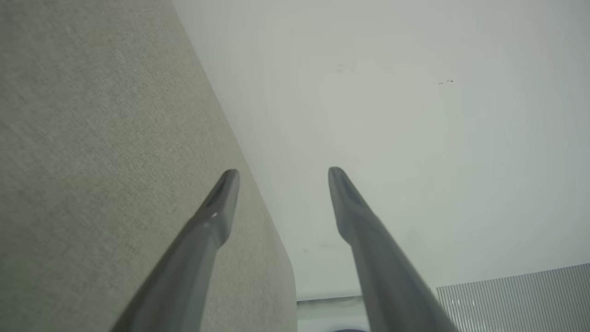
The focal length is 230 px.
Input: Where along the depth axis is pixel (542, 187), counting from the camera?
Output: Around 722 millimeters.
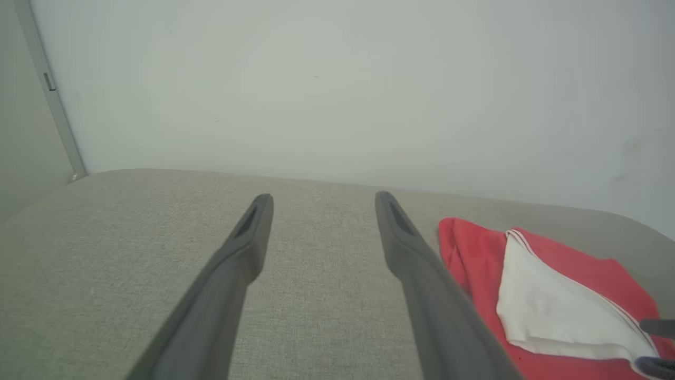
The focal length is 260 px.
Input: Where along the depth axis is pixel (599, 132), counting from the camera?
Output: Around 604 millimeters.
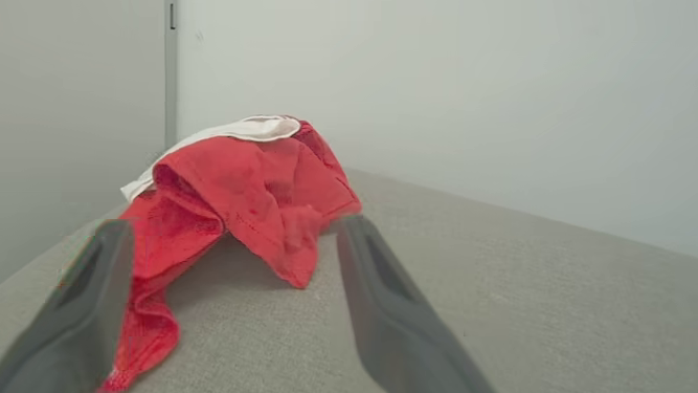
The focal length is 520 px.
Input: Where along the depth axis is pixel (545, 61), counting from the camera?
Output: Around 642 millimeters.
